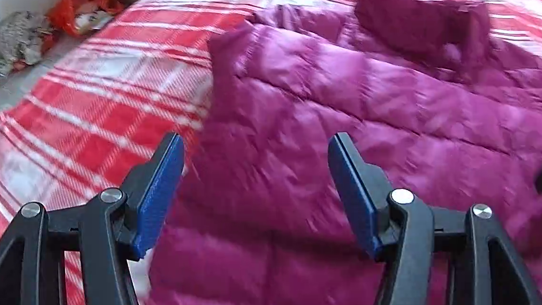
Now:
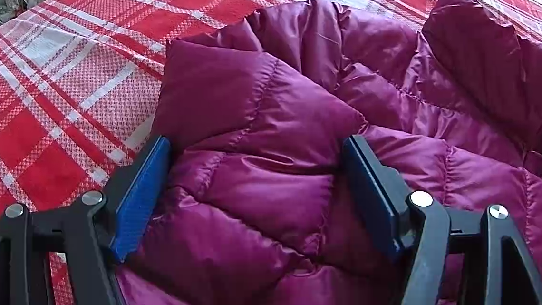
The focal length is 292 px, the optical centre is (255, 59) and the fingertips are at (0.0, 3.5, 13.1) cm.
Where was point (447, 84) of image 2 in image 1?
[369, 39]
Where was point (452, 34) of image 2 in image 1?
[370, 8]
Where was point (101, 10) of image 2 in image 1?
[143, 37]
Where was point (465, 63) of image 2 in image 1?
[378, 24]
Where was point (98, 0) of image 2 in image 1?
[137, 32]
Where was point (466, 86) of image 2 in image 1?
[381, 37]
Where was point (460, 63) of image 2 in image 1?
[376, 24]
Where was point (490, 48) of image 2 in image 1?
[392, 11]
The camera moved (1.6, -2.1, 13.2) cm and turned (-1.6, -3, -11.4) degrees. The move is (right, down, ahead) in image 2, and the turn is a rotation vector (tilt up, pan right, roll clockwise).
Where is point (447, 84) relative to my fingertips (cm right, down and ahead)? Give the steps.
Same point in image 1: (369, 39)
Lens distortion: too large to triangulate
Estimated depth ≈ 15.9 cm
Right of the camera ≈ 12.4 cm
Down from the camera ≈ 1.7 cm
Offset = (right, down, depth) - fingertips = (12.4, 1.7, 15.9) - (0.0, 3.5, 13.1) = (12.4, -1.8, 2.8) cm
Between the fingers? no
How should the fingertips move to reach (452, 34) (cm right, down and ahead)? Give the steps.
Same point in image 1: (370, 8)
Lens distortion: too large to triangulate
Estimated depth ≈ 17.0 cm
Right of the camera ≈ 13.8 cm
Down from the camera ≈ -1.7 cm
Offset = (right, down, depth) - fingertips = (13.8, -1.7, 17.0) - (0.0, 3.5, 13.1) = (13.8, -5.2, 3.9) cm
Between the fingers? no
